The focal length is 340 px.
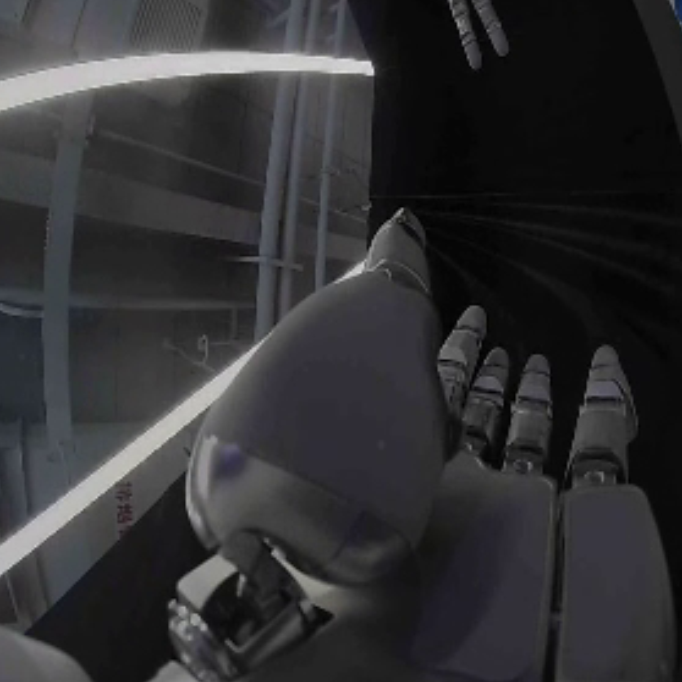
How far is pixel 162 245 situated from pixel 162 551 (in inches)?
70.60

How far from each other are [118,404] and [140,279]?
0.67m

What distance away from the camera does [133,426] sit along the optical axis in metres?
2.07

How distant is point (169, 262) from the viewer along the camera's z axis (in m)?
2.08

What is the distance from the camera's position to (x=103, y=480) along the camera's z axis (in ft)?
3.86

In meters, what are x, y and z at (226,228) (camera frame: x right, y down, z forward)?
(-0.809, -0.595, 2.214)

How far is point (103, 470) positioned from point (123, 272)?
43.25 inches

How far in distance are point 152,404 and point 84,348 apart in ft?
1.81

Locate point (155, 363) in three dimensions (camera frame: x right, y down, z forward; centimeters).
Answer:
(-126.0, 16.6, 213.7)

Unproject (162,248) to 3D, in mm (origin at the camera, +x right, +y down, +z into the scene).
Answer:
(-1186, -436, 2023)

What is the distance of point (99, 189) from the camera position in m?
1.59

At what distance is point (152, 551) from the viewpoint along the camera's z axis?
0.65 metres

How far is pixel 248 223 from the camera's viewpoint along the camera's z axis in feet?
7.64

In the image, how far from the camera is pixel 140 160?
5.958ft

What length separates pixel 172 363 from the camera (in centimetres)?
222.4

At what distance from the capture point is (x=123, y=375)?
78.46 inches
